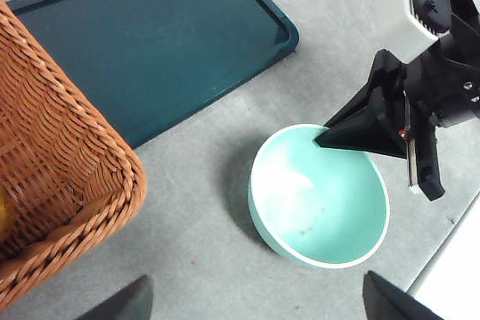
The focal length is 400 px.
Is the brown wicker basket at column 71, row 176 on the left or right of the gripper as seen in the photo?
left
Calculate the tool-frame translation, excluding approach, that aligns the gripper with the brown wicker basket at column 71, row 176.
5.4 inches to the left, 0.9 inches down
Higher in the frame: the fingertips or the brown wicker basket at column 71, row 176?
the brown wicker basket at column 71, row 176
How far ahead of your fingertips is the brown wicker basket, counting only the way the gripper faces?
6.7 inches
